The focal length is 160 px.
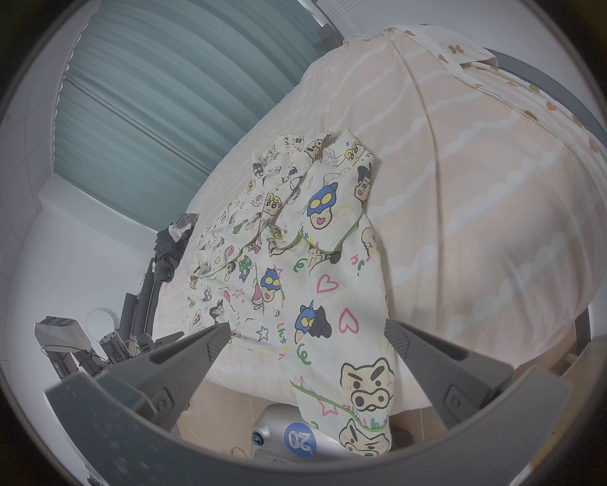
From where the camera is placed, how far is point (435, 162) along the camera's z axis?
5.53 inches

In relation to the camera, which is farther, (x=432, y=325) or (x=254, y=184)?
(x=254, y=184)

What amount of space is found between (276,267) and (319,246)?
7.2cm

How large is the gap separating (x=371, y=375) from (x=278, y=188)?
306 mm

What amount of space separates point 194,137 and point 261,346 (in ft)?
6.112

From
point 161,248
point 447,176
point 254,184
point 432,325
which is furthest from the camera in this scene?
point 161,248

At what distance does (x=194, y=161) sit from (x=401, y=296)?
203.3 centimetres

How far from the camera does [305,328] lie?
6.70 inches

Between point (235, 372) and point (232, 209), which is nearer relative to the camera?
point (235, 372)

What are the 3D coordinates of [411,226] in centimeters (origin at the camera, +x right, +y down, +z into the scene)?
(10.6, -1.7, 14.1)

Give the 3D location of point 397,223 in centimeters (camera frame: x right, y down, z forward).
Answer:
(9.6, -2.0, 15.2)

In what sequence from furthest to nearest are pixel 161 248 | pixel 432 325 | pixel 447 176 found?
pixel 161 248
pixel 447 176
pixel 432 325

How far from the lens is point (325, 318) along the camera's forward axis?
0.154 metres

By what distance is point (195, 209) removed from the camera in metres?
1.063

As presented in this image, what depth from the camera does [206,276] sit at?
0.409 meters

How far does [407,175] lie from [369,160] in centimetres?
5.0

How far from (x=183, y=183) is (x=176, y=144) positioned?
1.646ft

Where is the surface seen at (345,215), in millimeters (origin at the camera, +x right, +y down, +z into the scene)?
(48, -31, 180)

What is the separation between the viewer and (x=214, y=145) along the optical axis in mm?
1364

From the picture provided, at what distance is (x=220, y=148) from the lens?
4.603ft

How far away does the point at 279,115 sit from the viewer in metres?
0.683

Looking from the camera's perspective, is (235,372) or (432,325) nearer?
(432,325)

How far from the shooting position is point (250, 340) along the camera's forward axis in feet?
0.723
